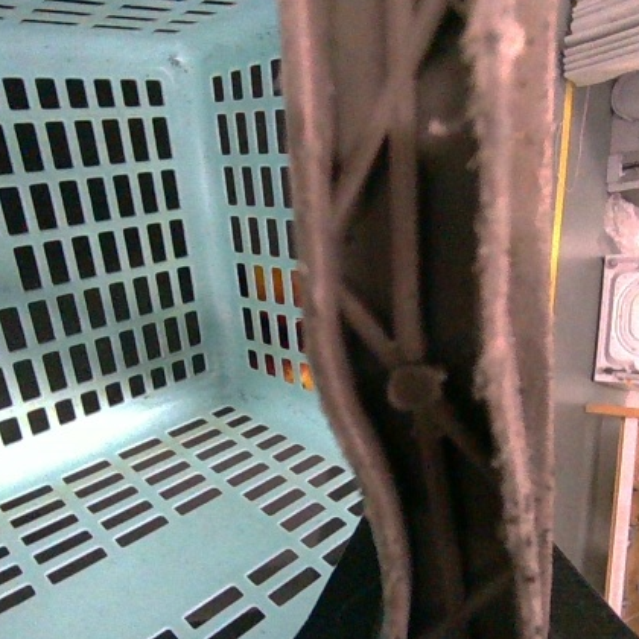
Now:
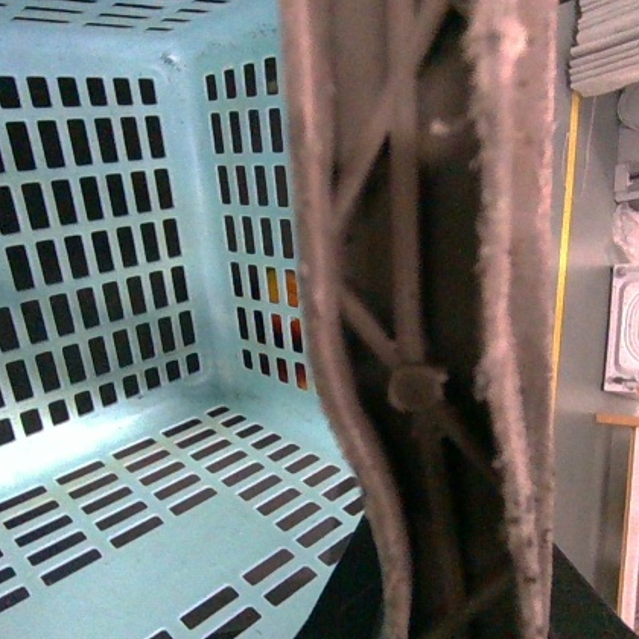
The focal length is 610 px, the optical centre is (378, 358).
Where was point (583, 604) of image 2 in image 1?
on the gripper
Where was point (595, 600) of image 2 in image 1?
on the gripper
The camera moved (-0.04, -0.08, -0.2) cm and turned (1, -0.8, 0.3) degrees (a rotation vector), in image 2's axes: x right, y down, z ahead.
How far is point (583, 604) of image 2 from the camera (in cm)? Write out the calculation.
Match in image 1: it moves with the camera, so can't triangulate
Depth ≈ 7.6 cm
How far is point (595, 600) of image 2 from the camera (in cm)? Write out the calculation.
Match in image 1: it moves with the camera, so can't triangulate
Depth ≈ 7.7 cm
